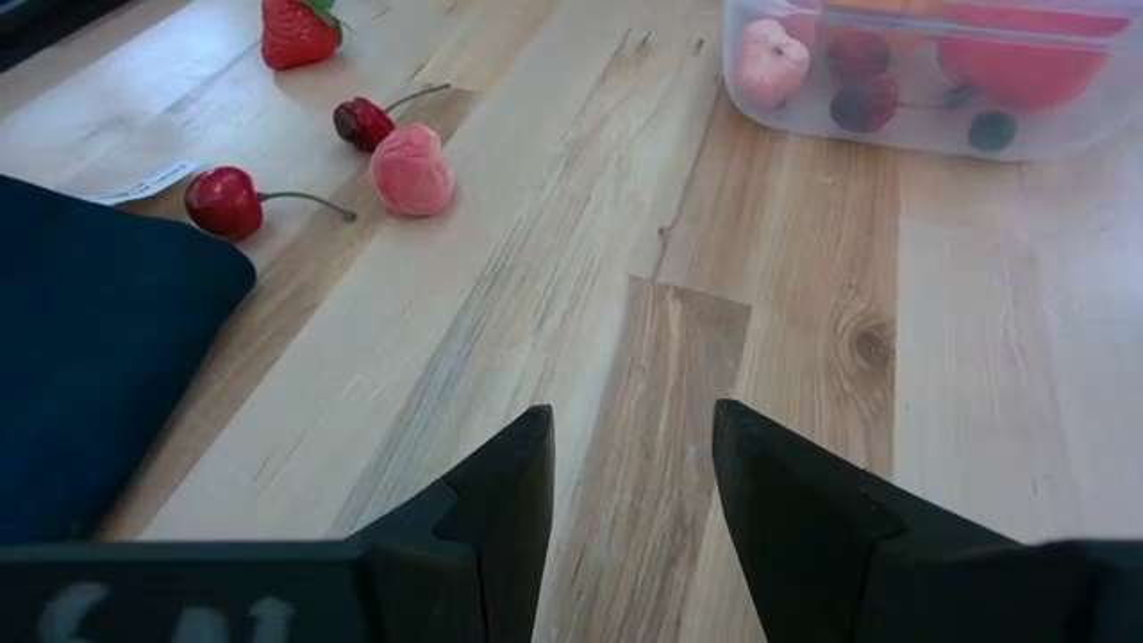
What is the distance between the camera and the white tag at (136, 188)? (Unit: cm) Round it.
Its depth is about 21 cm.
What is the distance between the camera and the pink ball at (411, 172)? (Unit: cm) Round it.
Its depth is about 20 cm.
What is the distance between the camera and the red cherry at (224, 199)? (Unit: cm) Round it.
Its depth is about 19 cm.
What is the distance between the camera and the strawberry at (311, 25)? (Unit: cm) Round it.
Its depth is about 26 cm.
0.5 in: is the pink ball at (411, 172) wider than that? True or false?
True
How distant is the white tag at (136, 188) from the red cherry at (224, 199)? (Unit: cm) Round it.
They're about 5 cm apart.
